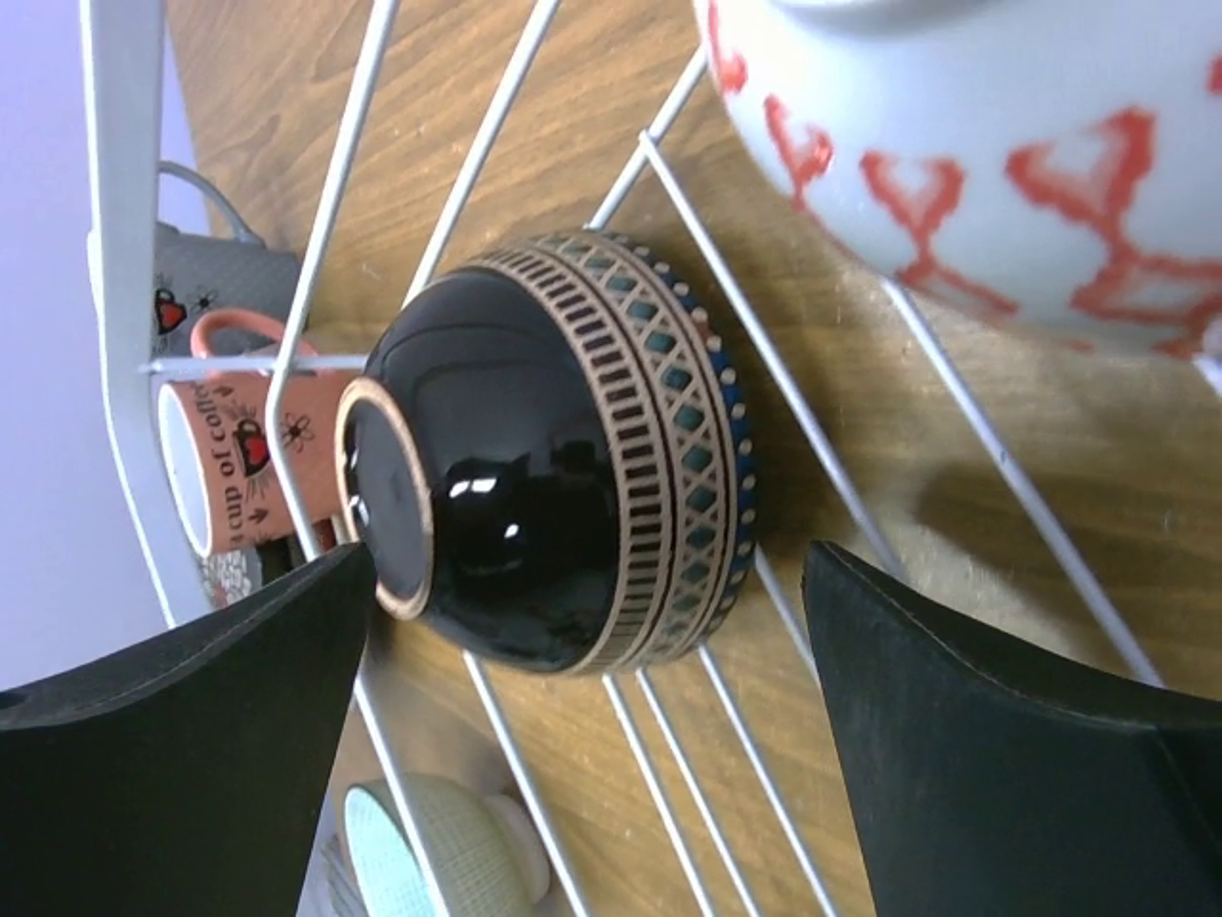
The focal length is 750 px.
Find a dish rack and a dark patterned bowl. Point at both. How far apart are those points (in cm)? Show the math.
Dish rack: pixel (125, 29), depth ~ 11.2 cm
Dark patterned bowl: pixel (545, 444), depth ~ 14.1 cm
Gap in the image plane ~ 8.7 cm
Depth gap = 14.1 - 11.2 = 2.9 cm
Straight-line distance = sqrt(gap in the image plane**2 + depth gap**2) = sqrt(8.7**2 + 2.9**2) = 9.2 cm
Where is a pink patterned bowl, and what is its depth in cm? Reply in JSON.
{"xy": [1012, 153], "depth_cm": 6.5}
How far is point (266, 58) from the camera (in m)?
0.37
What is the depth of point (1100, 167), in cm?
6.2
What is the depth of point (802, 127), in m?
0.08
